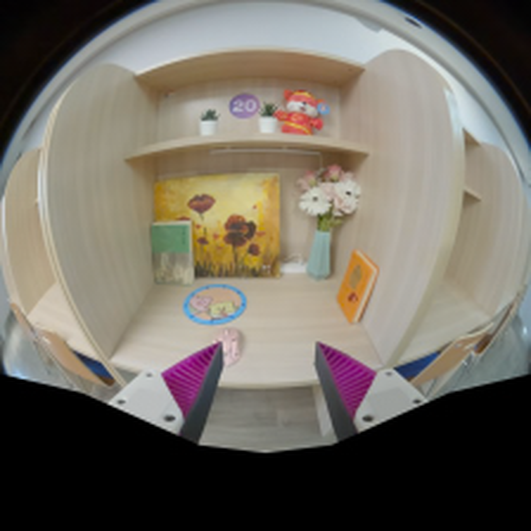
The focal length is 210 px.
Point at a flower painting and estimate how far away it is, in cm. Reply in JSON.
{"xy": [219, 226], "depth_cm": 75.5}
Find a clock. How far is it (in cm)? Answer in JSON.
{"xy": [245, 107], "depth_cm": 61.2}
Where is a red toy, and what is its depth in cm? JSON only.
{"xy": [299, 110], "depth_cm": 54.2}
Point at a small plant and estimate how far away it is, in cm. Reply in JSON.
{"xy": [207, 117], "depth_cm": 47.8}
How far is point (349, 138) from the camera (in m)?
0.587
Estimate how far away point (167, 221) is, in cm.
72.7
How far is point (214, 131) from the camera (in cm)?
50.5
